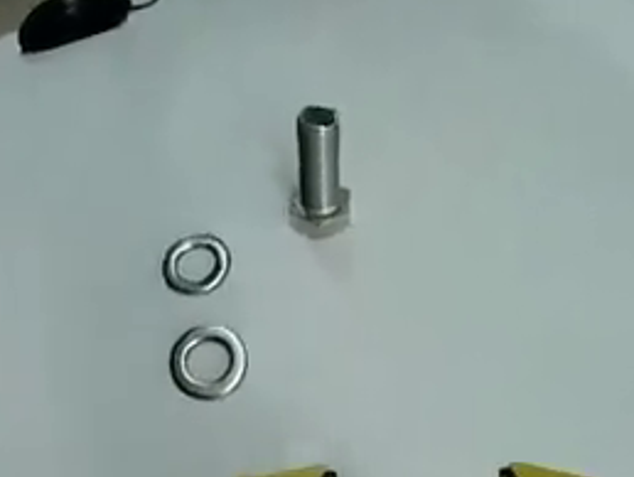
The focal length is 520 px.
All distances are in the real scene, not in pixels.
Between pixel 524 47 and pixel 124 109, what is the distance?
31.4 centimetres

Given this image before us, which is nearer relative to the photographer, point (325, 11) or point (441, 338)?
point (441, 338)

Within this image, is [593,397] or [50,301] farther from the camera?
[50,301]

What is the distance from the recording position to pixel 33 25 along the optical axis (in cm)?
40.0

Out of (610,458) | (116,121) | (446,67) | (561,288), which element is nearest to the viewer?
(610,458)

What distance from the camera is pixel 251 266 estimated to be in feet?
0.849

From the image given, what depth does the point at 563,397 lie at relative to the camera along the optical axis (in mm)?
207

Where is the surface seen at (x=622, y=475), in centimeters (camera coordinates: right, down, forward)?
(12.9, 10.5, 18.0)

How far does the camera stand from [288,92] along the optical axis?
34.6 cm

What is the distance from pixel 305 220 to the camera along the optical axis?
0.262 meters

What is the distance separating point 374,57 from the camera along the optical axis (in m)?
0.369

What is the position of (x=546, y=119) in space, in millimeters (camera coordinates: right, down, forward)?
(155, -83, 323)

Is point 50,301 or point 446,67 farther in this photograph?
point 446,67

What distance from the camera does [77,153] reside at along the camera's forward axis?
12.61 inches

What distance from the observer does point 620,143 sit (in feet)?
1.012

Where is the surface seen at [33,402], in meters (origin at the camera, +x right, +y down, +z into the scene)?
(-0.140, 0.077, 0.216)

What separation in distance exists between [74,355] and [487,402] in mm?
195

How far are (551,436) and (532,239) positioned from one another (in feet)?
0.357

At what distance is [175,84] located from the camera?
359 millimetres

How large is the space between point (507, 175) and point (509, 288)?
0.081 meters

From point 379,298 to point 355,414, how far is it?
59 millimetres

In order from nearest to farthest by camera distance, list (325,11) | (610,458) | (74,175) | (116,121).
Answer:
1. (610,458)
2. (74,175)
3. (116,121)
4. (325,11)

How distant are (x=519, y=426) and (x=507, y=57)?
28.9cm
